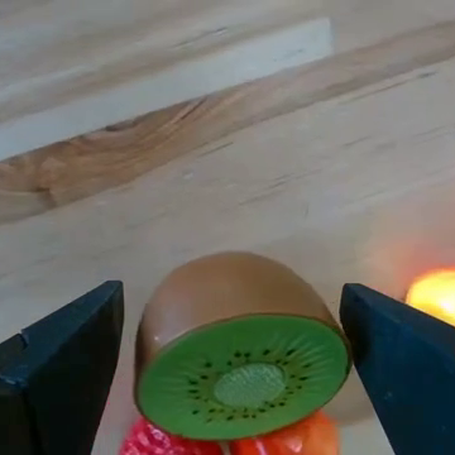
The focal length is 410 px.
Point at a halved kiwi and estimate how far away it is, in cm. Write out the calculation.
Position in the image: (245, 360)
Edge pixels: (138, 346), (345, 346)
Apparent size = 345 − 138 = 207 px
True size ≈ 4.5 cm
Depth = focal length × true size ÷ apparent size = 410 × 4.5 ÷ 207 = 8.9 cm
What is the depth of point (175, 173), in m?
0.11
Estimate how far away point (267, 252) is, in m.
0.12
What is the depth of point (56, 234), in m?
0.11
